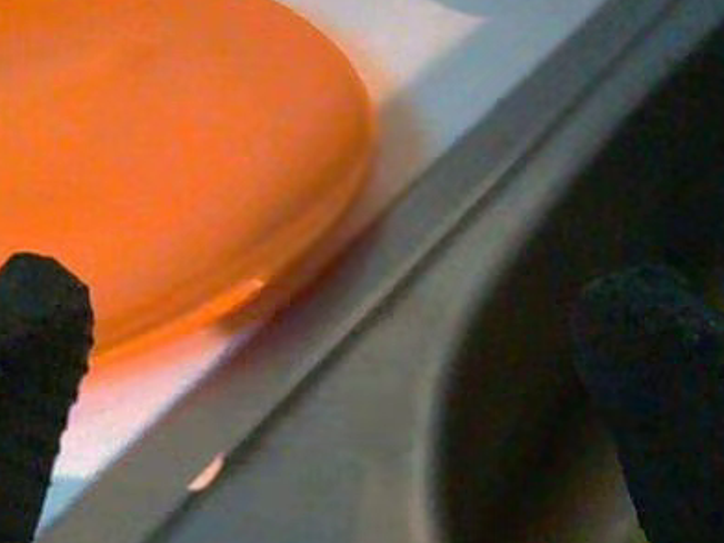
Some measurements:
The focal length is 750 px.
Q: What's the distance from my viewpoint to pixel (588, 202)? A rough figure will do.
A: 0.23 metres
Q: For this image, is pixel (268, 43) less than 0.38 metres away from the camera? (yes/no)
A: Yes
